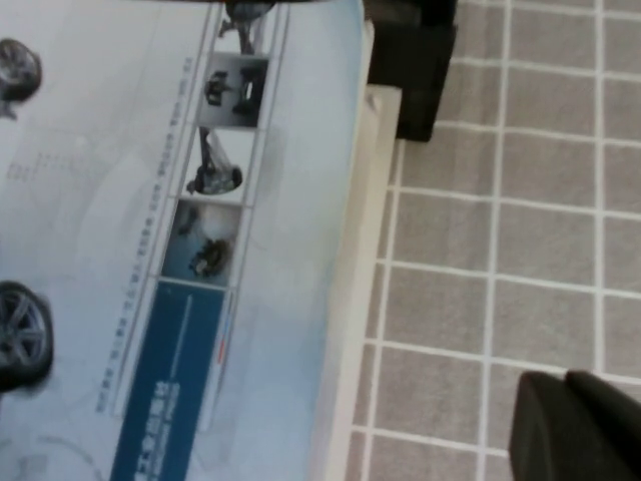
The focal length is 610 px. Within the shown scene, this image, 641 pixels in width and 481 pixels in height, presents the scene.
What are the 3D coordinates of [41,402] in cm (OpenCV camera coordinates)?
(-8.1, 4.3, 17.9)

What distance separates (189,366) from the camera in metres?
0.175

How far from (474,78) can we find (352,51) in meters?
0.147

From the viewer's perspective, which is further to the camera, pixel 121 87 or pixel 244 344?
pixel 121 87

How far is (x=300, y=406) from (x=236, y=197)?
6.6cm

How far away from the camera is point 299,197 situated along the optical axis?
0.186m

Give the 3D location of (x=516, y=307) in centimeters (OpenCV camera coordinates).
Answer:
(9.2, 2.5, 28.5)

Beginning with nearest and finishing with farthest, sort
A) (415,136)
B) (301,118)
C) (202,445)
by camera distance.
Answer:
(202,445), (301,118), (415,136)

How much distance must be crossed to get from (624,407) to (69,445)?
0.145 meters

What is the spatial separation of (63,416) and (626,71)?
12.20 inches

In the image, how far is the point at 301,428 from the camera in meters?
0.168

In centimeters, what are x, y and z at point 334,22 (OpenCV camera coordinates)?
(0.5, -7.6, 20.2)

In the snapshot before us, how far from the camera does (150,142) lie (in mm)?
197

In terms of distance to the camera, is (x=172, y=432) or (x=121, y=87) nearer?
(x=172, y=432)

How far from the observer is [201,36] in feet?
0.677

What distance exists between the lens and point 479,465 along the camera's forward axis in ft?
0.872

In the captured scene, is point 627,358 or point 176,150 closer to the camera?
point 176,150

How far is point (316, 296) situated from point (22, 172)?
0.106m

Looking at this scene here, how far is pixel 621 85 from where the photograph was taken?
0.318m

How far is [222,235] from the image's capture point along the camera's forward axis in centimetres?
18.5

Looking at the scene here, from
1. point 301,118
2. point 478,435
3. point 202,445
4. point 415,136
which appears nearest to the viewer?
point 202,445

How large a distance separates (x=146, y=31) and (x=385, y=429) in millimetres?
189

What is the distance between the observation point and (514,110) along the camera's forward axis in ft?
1.039
